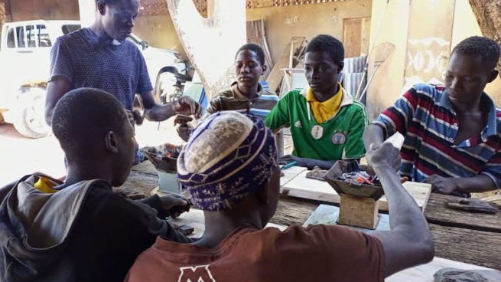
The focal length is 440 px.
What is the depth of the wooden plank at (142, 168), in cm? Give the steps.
Endpoints: (131, 171), (157, 172)
Real size ≈ 17.5 cm
Size in the image = sqrt((157 - 131)^2 + (172 - 171)^2) = 26 px
Distance from the camera = focal length * real size / size in the image = 440 * 17.5 / 26 = 296.2 cm
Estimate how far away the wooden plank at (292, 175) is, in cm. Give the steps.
Endpoints: (280, 185), (306, 168)
Real size ≈ 16.5 cm
Size in the image = sqrt((306 - 280)^2 + (185 - 168)^2) = 31 px
Distance from the camera = focal length * real size / size in the image = 440 * 16.5 / 31 = 234.2 cm
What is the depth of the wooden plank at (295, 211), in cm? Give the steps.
Endpoints: (272, 222), (318, 204)
Real size ≈ 21.7 cm
Size in the image = sqrt((318 - 272)^2 + (222 - 204)^2) = 49 px
Distance from the camera = focal length * real size / size in the image = 440 * 21.7 / 49 = 194.9 cm
